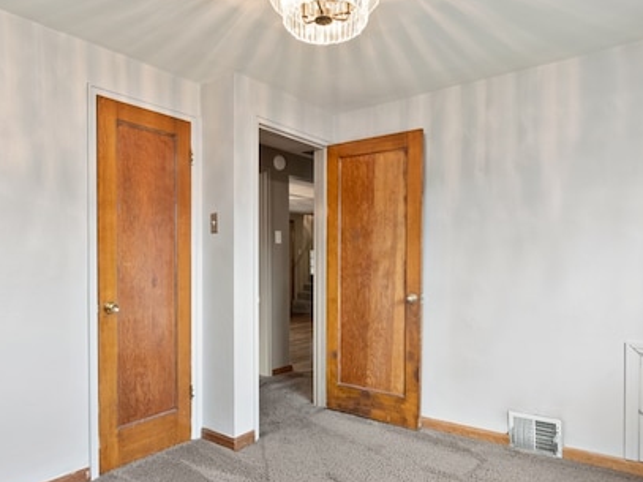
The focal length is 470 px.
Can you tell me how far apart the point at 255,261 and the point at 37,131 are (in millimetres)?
1394

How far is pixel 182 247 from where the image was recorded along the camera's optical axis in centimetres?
302

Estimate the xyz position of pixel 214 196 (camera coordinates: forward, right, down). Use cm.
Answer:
(307, -70, -28)

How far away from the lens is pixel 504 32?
2502 mm

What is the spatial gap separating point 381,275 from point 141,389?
180 cm

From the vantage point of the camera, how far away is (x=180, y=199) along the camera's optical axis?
3026 millimetres

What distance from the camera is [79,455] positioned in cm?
240

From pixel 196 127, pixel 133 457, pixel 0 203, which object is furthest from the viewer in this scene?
pixel 196 127

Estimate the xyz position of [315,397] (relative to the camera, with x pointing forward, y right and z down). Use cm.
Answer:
(376, -5, 129)

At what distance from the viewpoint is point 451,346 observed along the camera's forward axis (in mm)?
3219

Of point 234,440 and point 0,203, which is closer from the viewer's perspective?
point 0,203

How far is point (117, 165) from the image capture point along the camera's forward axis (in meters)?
2.69

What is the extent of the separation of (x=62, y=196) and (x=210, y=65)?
1.16m

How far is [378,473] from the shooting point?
2.52 m

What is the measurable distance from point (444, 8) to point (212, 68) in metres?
1.40

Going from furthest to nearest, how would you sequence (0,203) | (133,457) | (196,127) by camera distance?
(196,127)
(133,457)
(0,203)

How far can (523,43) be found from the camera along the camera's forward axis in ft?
8.64

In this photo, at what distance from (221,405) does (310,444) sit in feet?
2.04

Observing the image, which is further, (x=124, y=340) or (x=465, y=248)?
(x=465, y=248)

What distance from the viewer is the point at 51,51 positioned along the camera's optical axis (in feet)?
7.92

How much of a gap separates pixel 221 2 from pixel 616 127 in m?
2.20

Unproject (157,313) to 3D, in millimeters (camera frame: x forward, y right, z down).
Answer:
(2847, -1017, 454)

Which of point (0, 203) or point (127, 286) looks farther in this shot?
point (127, 286)
